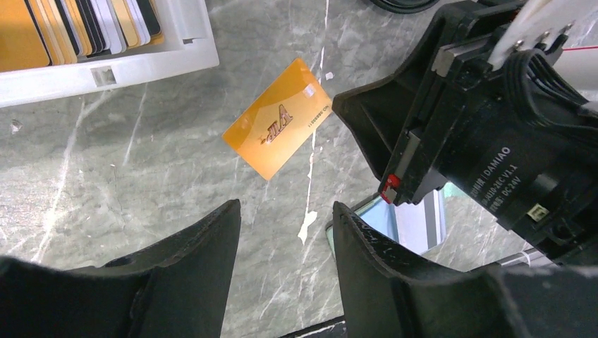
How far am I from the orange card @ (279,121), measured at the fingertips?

10.5 cm, roughly.

